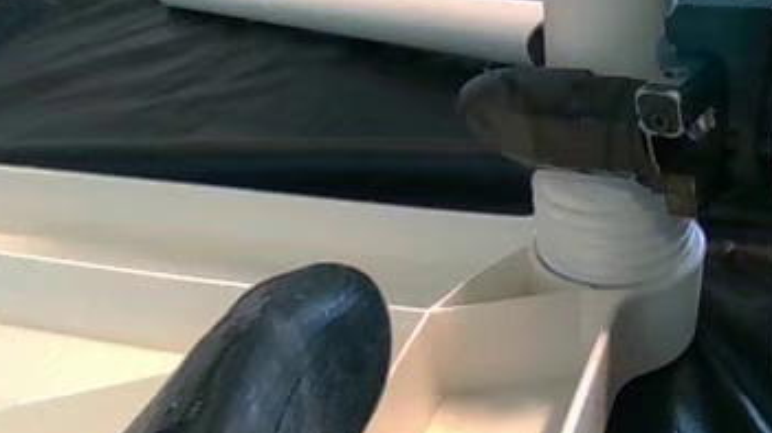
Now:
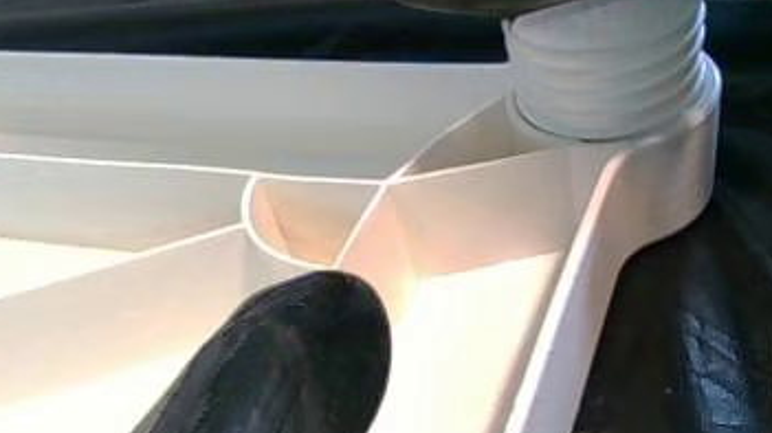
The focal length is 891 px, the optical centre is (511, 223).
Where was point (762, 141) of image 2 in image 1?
[734, 290]
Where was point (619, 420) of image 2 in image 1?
out of view
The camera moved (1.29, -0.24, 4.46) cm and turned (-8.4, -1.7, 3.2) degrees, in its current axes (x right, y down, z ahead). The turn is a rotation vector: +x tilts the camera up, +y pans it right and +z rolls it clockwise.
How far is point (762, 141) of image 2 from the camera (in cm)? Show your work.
Same point in image 1: (734, 290)
Lens distortion: small
Corrected for the turn = (734, 290) rotated by (8.4, 1.7, -3.2) degrees = (762, 146)
Parallax in y = 146 - 141 = 5 px, too small to triangulate
Depth by eye ~ 23.4 cm
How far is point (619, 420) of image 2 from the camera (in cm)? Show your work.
Same point in image 1: out of view, so can't triangulate
Depth by eye ~ 17.6 cm
